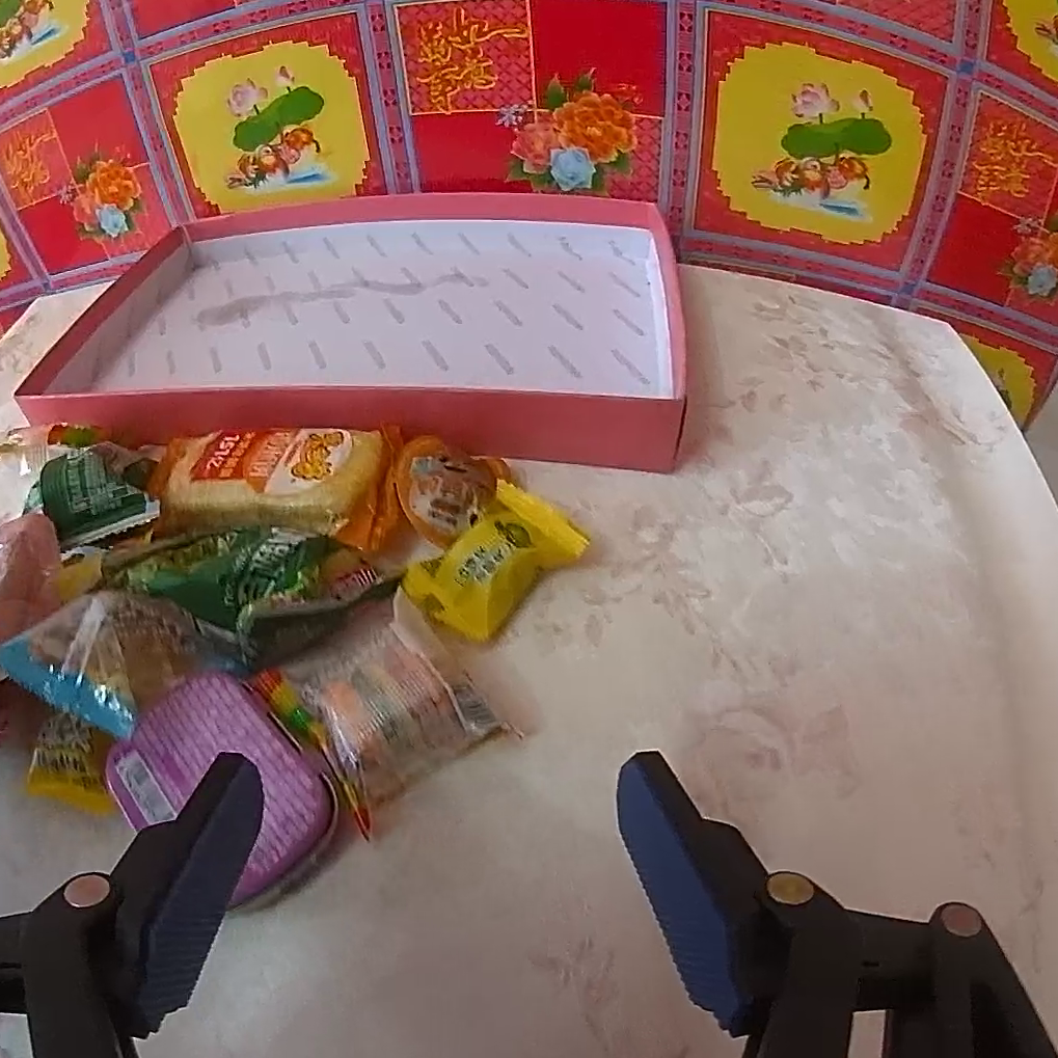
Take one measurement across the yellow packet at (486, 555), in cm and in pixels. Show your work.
Real span ≈ 2.4 cm
Endpoints: (463, 531), (525, 595)
Apparent span = sqrt((525 - 463)^2 + (595 - 531)^2) = 89 px
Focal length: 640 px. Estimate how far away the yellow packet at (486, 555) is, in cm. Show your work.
Distance from the camera = focal length * real span / apparent span = 640 * 2.4 / 89 = 17.3 cm
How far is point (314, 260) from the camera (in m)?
0.322
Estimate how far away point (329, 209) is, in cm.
30.9
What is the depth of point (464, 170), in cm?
28.7
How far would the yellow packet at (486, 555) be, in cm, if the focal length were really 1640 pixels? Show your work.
Distance from the camera = focal length * real span / apparent span = 1640 * 2.4 / 89 = 44.2 cm
